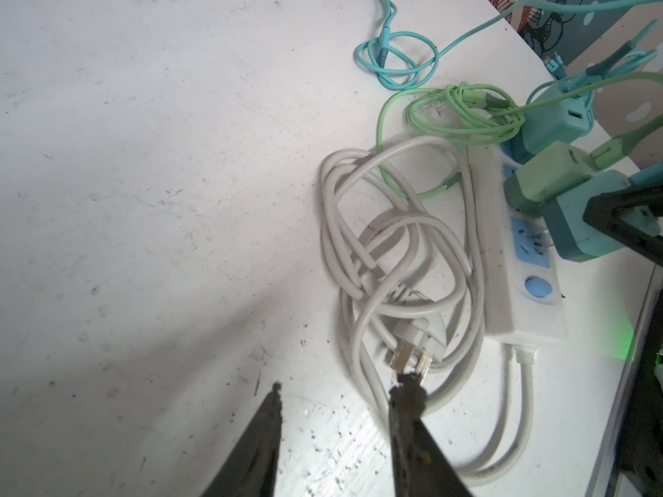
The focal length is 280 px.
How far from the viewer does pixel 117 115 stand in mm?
176

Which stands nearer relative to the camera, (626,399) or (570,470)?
(570,470)

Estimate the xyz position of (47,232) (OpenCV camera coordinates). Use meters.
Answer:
(-0.148, -0.008, 0.147)

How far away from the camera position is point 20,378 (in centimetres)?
12.8

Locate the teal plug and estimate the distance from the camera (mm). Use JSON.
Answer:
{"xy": [579, 232], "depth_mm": 180}

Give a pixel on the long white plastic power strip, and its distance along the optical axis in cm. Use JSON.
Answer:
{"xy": [510, 275], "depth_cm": 20.0}

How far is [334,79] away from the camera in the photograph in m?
0.243

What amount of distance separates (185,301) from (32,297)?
0.220 ft

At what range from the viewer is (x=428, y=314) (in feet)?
0.553

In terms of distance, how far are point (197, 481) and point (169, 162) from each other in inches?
6.50

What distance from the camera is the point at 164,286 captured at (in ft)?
0.510

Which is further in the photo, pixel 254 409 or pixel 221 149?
pixel 221 149

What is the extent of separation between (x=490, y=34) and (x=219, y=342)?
1.472 feet

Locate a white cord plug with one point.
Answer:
(420, 335)

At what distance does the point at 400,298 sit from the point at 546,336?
110mm

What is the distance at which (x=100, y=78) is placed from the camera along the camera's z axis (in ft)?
0.590

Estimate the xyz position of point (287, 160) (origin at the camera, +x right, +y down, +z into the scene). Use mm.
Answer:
(-32, -60, 204)

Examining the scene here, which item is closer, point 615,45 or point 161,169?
point 161,169

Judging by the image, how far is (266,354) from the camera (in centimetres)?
16.1

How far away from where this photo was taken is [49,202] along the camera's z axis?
15.1cm
